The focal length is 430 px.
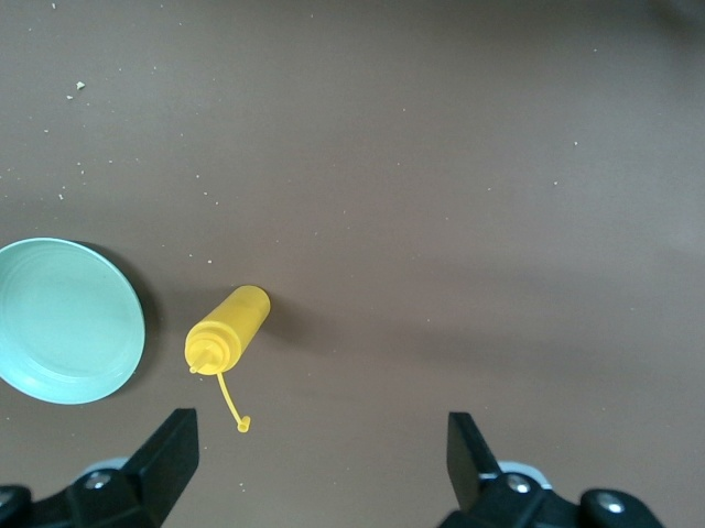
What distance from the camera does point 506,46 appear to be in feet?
1.430

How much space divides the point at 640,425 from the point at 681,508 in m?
0.134

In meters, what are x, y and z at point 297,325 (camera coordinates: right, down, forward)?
(-0.067, 0.070, 0.500)

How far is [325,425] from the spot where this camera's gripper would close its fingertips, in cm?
38.9

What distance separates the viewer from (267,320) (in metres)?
0.500

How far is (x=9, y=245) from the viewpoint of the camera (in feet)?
1.508

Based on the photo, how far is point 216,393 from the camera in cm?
52.1

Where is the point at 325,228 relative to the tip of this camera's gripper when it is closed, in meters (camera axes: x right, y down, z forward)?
(-0.022, -0.102, 0.313)

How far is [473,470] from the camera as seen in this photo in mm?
116

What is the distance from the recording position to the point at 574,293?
1.600 feet

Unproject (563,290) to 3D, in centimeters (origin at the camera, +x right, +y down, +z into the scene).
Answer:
(23.9, 2.9, 48.7)

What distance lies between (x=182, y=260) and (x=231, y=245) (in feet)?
0.199

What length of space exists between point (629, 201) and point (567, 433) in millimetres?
288

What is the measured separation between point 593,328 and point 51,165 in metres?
0.643

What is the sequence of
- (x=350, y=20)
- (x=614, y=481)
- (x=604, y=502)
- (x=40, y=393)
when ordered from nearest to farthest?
(x=604, y=502)
(x=350, y=20)
(x=40, y=393)
(x=614, y=481)

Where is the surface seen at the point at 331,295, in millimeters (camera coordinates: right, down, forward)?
(-28, 34, 492)

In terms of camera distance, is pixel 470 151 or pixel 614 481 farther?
pixel 614 481

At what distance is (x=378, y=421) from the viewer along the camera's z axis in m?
0.524

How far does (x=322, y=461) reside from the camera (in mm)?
538

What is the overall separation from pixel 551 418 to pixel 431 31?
0.467 m

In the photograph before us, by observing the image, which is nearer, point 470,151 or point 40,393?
point 470,151

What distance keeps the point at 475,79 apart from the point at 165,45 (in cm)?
32.5

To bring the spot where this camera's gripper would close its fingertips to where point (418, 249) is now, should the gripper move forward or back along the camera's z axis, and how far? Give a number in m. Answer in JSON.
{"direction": "forward", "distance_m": 0.316}

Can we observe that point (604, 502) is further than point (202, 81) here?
No

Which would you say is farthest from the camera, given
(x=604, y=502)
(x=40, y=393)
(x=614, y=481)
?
(x=614, y=481)

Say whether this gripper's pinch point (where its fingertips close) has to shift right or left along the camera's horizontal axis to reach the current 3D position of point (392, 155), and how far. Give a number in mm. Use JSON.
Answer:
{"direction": "right", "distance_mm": 51}

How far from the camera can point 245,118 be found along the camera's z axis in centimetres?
45.4
